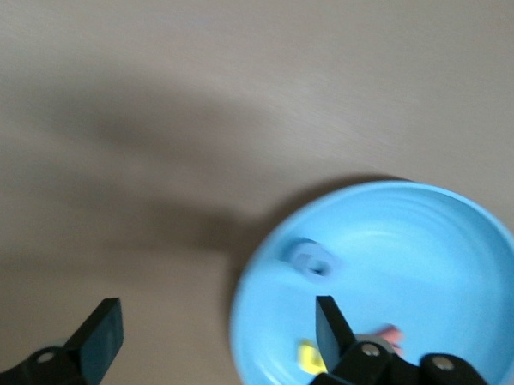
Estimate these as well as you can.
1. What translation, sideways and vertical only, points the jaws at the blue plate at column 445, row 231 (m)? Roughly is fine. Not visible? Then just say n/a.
Right 0.15m / up 0.02m
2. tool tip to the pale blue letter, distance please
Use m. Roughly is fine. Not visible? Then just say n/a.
0.08m
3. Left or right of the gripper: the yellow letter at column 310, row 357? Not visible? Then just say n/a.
Right
